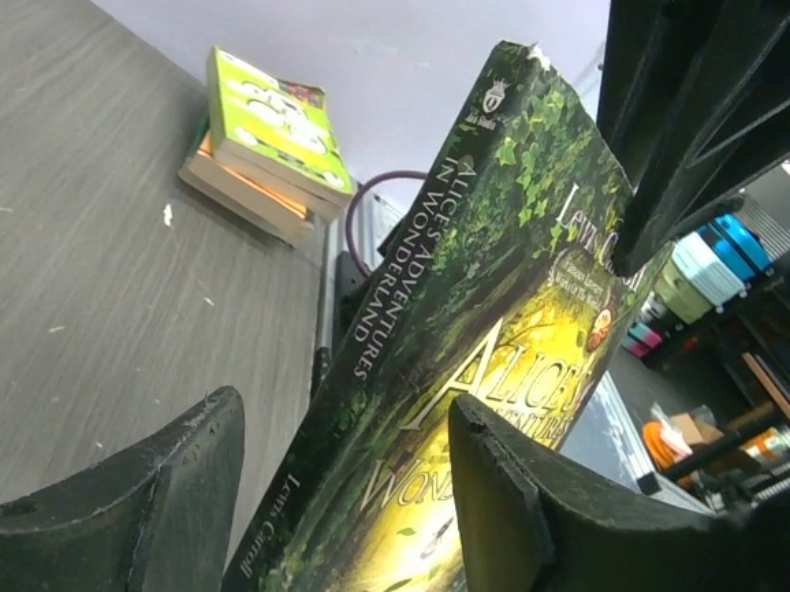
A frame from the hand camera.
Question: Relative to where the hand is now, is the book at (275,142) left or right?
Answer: Left

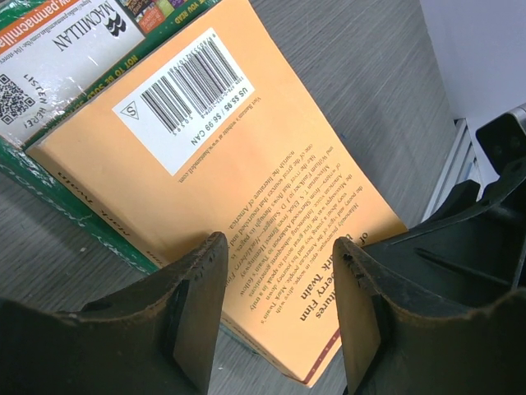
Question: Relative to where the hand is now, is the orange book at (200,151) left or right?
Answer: Left

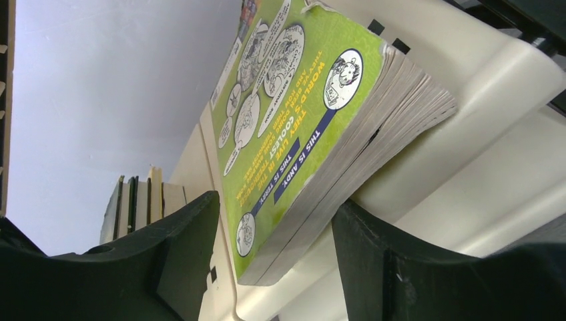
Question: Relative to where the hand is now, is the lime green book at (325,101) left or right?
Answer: Right

